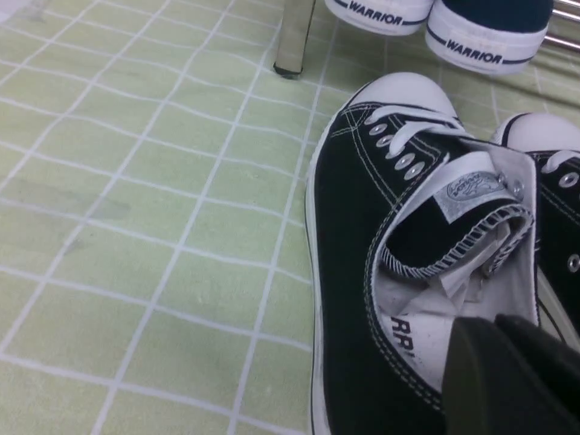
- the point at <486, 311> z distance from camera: 231 mm
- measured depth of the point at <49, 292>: 240 mm
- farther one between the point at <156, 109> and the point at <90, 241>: the point at <156, 109>
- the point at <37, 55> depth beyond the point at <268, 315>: 118 mm
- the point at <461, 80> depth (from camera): 478 mm
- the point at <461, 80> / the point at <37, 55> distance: 338 mm
